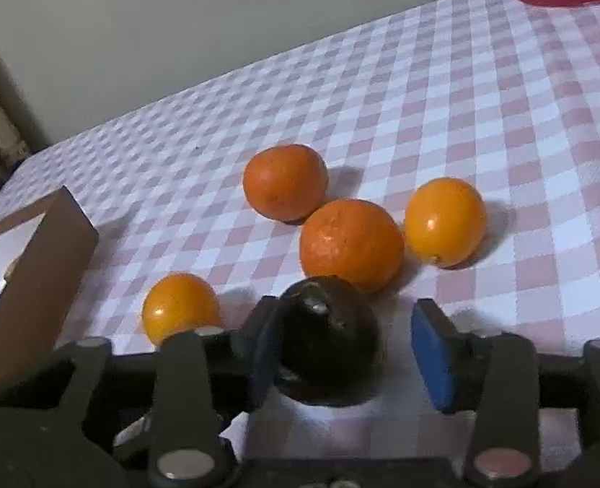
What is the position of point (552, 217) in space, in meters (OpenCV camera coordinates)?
(0.094, -0.008, 0.186)

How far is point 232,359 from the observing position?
105mm

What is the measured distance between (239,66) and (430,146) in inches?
14.96

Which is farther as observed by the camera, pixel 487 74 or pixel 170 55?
pixel 170 55

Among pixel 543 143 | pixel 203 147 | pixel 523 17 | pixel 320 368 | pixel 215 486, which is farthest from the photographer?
pixel 203 147

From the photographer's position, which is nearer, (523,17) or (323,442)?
(323,442)

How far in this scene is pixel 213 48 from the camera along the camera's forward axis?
576 mm

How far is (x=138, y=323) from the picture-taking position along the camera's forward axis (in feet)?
0.857

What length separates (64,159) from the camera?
0.596 meters

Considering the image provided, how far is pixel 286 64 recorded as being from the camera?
0.476 metres

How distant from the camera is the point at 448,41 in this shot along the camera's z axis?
13.96 inches

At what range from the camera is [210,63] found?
59.2 centimetres

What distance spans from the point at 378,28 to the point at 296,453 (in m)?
0.388

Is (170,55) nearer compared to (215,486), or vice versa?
(215,486)

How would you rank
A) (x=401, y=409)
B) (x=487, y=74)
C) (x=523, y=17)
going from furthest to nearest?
(x=523, y=17) > (x=487, y=74) > (x=401, y=409)

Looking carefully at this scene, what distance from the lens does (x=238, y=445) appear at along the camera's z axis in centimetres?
17.5

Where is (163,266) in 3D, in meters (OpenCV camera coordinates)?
(-0.076, 0.013, 0.293)

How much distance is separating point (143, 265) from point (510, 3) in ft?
1.070

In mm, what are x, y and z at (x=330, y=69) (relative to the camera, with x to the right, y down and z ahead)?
(24, -139, 416)

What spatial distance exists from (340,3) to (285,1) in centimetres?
5.9

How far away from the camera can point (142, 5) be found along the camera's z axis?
562 mm

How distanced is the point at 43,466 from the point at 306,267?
14.7 centimetres

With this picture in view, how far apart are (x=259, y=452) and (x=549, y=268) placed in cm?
11.5
